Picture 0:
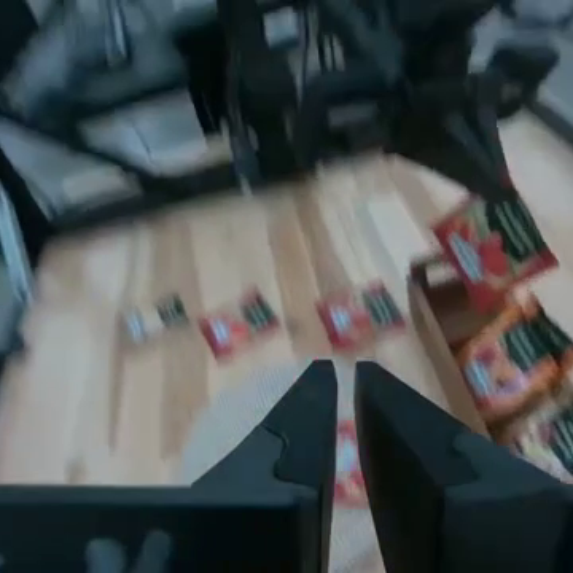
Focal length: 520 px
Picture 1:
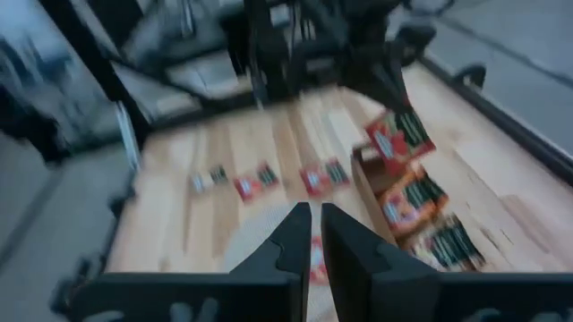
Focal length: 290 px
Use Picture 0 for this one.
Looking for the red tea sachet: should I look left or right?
right
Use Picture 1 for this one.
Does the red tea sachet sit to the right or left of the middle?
right
